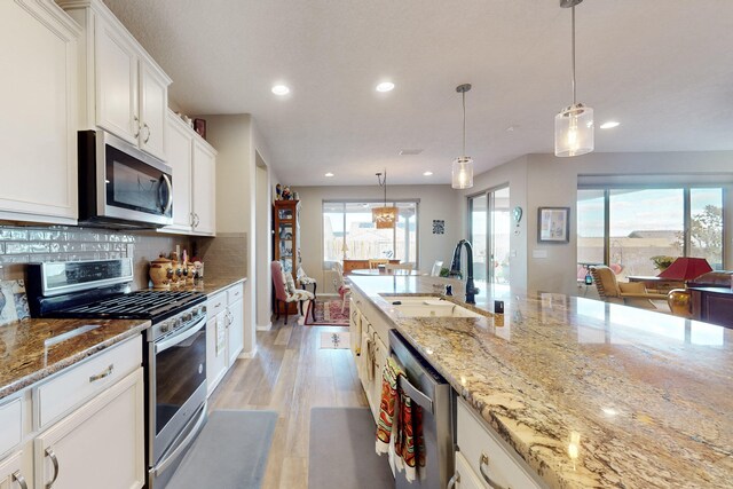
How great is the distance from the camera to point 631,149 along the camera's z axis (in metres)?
4.60

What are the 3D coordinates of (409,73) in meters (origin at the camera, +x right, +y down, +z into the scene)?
(0.36, -1.42, 2.50)

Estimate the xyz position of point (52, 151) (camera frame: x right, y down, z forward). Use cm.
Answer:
(-135, -40, 129)

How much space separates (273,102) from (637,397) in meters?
3.28

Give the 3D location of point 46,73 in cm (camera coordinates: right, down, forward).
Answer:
(-135, -72, 127)

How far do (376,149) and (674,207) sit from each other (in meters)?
5.34

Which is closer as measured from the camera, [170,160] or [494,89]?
[170,160]

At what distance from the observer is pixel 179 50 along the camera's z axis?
7.18ft

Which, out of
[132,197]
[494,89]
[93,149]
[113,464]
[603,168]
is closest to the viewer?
[113,464]

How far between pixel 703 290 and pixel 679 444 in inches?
120

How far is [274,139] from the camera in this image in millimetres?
4004

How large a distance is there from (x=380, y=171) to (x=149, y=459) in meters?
5.19

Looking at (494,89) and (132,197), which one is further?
(494,89)

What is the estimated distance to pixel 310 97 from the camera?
2.89 metres

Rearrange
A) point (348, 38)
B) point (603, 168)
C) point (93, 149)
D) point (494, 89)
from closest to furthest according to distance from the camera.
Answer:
point (93, 149) → point (348, 38) → point (494, 89) → point (603, 168)

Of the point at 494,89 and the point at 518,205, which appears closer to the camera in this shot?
the point at 494,89

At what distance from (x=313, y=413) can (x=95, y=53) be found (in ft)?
8.12

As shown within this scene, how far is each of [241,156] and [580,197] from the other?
5602mm

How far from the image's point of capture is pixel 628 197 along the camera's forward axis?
5.31m

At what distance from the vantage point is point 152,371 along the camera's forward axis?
142 cm

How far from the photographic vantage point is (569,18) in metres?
1.90

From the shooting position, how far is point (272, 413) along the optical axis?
7.16 feet

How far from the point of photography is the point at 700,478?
1.35 ft
